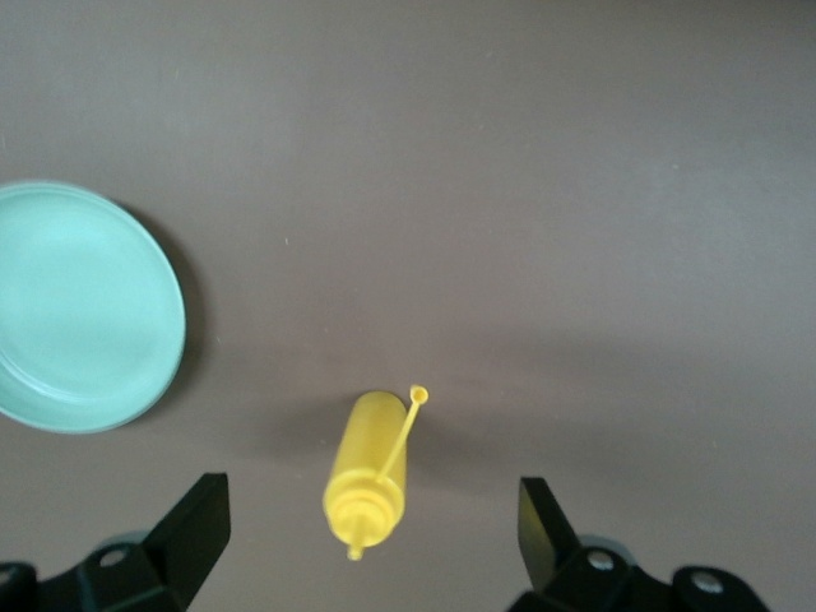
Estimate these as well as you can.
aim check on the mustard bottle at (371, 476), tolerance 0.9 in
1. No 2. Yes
1
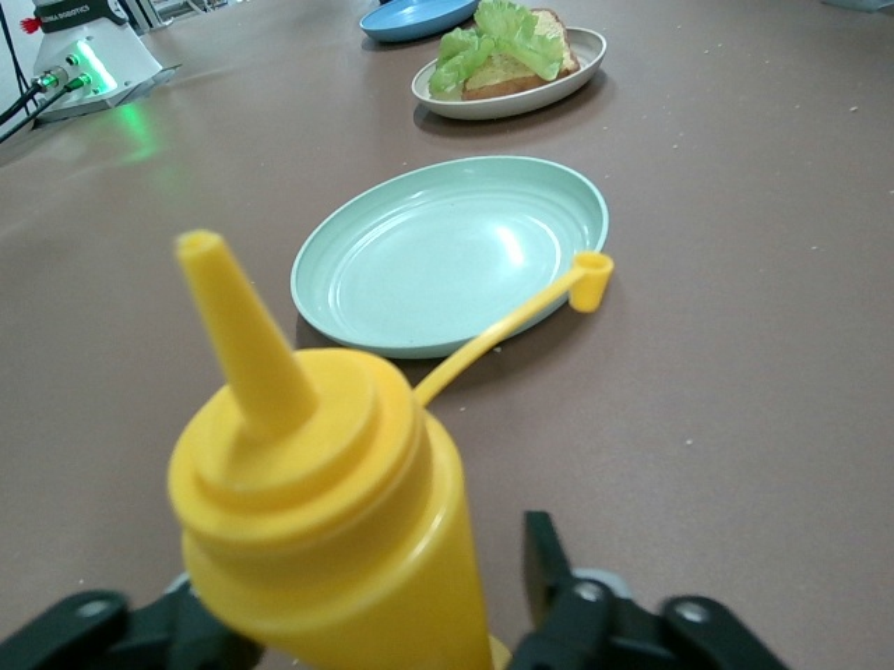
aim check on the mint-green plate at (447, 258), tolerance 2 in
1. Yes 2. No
2
